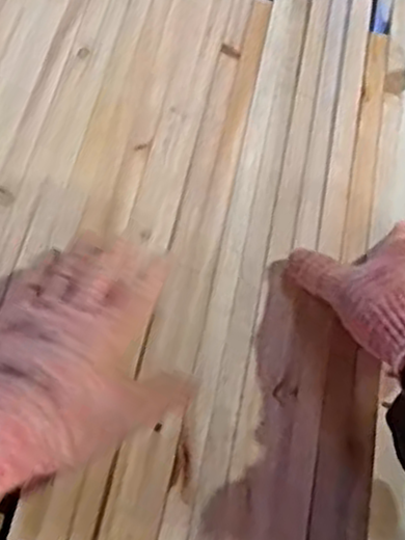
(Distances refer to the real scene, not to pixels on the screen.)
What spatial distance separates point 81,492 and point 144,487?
41 millimetres

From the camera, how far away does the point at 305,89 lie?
65.0cm

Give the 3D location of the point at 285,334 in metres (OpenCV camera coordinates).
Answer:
(0.060, 0.046, 0.568)

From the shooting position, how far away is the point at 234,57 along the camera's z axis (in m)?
0.672

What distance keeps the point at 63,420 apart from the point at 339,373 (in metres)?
0.191

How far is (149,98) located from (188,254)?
0.151 m

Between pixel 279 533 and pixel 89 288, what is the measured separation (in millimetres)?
197

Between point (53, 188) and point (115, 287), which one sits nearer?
point (115, 287)

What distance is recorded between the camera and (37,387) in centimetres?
47.5

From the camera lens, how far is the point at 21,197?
62.4cm

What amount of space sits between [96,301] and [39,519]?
142 millimetres

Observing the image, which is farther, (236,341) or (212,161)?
(212,161)

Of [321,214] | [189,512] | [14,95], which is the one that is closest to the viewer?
[189,512]

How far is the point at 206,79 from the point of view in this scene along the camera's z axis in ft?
2.182

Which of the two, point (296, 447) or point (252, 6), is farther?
point (252, 6)

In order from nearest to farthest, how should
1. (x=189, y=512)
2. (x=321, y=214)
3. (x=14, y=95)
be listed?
(x=189, y=512)
(x=321, y=214)
(x=14, y=95)

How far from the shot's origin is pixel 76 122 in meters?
0.650

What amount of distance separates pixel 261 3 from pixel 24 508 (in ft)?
1.498

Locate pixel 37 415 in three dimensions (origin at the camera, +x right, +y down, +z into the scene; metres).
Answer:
(-0.092, 0.080, 0.468)

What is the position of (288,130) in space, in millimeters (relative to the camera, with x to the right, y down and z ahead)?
(71, -117, 637)

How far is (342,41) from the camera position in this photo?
66.4cm

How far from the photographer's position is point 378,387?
21.39 inches

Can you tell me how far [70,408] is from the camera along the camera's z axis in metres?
0.479
